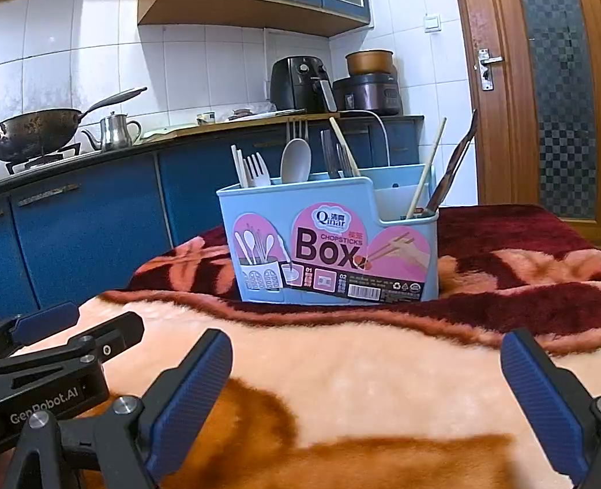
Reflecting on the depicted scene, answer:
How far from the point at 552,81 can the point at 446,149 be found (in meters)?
0.602

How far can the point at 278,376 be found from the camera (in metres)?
0.211

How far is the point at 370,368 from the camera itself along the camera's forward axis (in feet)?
0.661

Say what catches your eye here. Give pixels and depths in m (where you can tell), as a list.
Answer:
- wooden chopstick (425, 170)
- white fork (258, 171): 0.352 m
- grey spoon (296, 160): 0.326 m

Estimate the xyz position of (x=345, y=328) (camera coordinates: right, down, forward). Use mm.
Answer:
(32, 61, 251)

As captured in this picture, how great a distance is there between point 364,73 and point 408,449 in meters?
1.586

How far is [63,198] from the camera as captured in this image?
647 millimetres

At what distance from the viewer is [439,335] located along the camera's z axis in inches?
8.60

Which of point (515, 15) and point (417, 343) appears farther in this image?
point (515, 15)

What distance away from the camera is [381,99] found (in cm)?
143.7

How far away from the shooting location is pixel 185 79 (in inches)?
50.33

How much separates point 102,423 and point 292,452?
0.356 ft

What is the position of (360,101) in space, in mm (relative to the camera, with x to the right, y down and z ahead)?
(248, -629, 1459)

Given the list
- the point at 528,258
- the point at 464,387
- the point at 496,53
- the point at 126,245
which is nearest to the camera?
the point at 464,387

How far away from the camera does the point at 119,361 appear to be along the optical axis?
25.1cm

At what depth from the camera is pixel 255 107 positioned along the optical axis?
4.988ft

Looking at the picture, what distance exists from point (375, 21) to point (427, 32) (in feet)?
1.012

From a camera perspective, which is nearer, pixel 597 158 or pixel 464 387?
pixel 464 387
